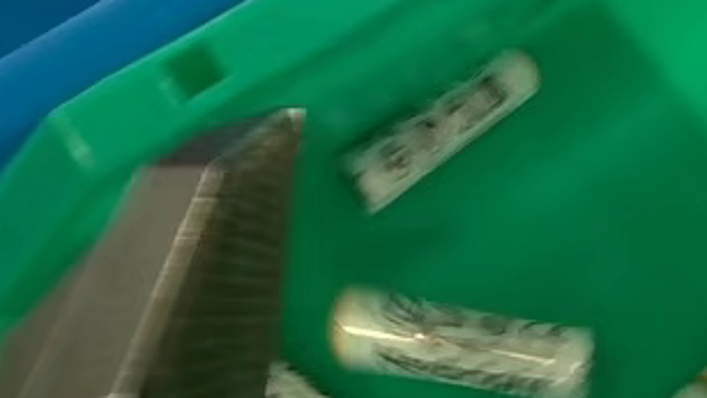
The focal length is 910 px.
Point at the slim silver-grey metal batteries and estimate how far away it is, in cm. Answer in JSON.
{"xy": [461, 341], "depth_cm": 19.5}
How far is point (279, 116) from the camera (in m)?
0.102
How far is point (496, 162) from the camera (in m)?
0.220
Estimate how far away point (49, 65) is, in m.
0.131
